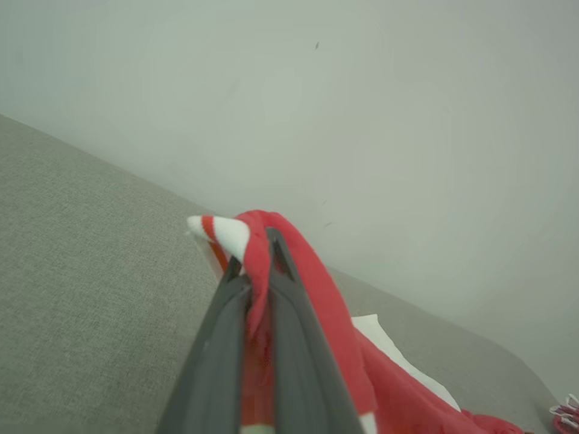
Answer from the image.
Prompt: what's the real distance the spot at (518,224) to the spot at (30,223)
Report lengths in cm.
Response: They're about 76.9 cm apart.

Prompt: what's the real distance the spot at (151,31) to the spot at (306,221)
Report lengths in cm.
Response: They're about 40.3 cm apart.

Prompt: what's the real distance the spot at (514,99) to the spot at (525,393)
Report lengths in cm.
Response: They're about 50.0 cm apart.

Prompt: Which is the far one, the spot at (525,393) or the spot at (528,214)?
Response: It would be the spot at (528,214).

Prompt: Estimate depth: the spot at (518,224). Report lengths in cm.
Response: Roughly 60.6 cm from the viewpoint.

